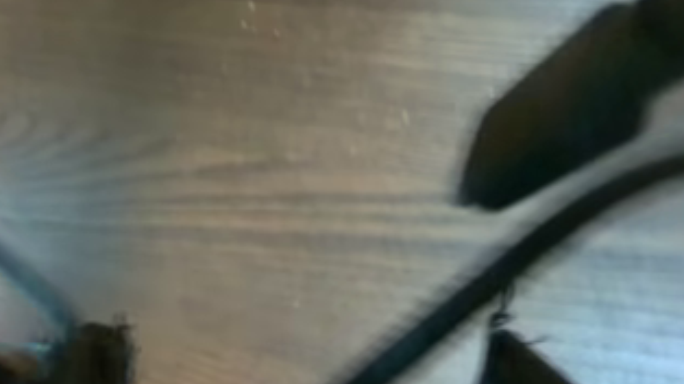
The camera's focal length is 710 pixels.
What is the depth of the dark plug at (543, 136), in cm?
29.8
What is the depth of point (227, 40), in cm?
37.5
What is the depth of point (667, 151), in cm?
28.1
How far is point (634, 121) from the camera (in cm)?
28.4
